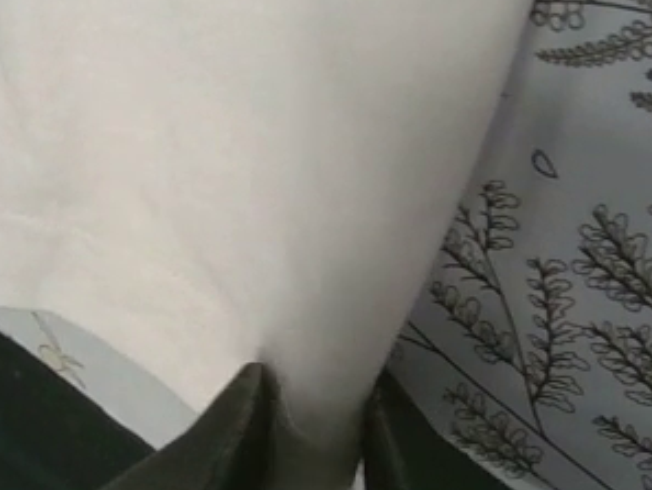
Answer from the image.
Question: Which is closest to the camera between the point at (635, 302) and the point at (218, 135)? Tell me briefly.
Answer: Going with the point at (635, 302).

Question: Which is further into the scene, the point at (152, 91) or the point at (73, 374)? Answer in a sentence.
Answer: The point at (73, 374) is farther.

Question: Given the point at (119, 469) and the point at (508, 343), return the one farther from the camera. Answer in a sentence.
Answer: That's the point at (119, 469).

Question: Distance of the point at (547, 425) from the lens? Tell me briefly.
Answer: Somewhere near 0.134 meters.

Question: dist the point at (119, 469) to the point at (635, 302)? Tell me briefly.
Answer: Around 0.153 meters.

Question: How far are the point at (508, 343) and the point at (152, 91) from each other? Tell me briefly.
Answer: roughly 0.069 meters

